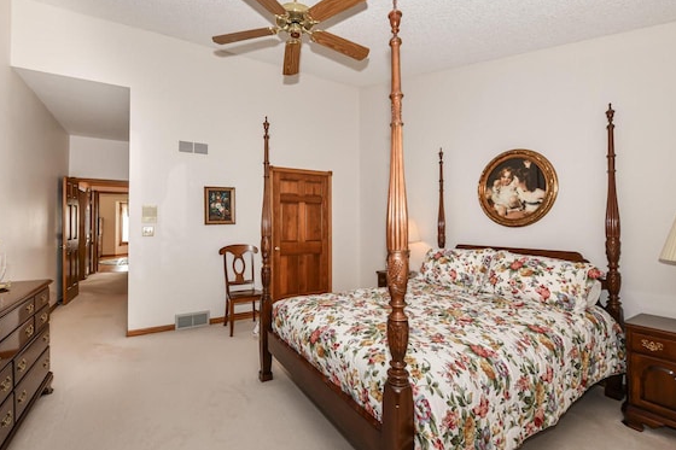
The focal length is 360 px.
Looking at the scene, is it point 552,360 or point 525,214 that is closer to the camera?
point 552,360

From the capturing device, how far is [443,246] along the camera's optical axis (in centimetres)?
431

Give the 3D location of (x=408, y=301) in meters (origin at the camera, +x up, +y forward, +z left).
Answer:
(-0.59, 2.87, -0.55)

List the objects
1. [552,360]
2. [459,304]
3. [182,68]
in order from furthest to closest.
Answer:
1. [182,68]
2. [459,304]
3. [552,360]

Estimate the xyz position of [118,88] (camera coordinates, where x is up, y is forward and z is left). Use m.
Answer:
(1.54, 4.02, 2.46)

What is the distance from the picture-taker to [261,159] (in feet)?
15.8

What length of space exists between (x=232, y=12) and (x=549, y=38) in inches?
119

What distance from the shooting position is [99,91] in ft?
13.4

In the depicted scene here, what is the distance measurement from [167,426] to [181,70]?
3.75 meters

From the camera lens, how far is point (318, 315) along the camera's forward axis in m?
2.51

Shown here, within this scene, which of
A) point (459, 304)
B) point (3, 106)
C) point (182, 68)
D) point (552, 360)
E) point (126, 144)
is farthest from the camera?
point (126, 144)

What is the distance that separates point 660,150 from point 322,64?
12.0ft

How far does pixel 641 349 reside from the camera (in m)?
2.45

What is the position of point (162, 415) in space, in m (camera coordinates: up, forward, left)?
(-1.30, 2.51, 1.20)

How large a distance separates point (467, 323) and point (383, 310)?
56 cm

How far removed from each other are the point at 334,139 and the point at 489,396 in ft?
14.2

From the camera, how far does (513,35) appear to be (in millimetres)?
3462

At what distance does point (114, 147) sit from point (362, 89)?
4784 millimetres

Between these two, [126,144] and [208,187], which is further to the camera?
[126,144]

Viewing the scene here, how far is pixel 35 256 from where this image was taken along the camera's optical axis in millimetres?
4418

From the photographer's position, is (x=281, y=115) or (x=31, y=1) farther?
(x=281, y=115)

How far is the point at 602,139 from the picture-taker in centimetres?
322

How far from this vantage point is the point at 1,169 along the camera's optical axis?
11.1ft
